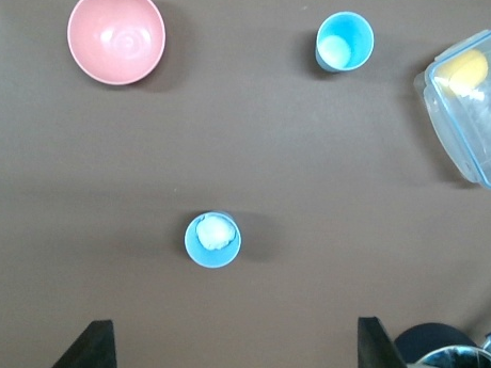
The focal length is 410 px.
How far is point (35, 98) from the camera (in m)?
0.624
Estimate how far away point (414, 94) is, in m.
0.638
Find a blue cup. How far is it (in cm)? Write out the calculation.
Pixel: (344, 46)
Edge pixels: (344, 12), (344, 70)
Size in the image = 70 - 12 = 58 px
True size: about 8.6 cm
Depth = focal length * true size / size in the image = 410 * 8.6 / 58 = 60.8 cm
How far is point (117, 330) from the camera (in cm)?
66.1
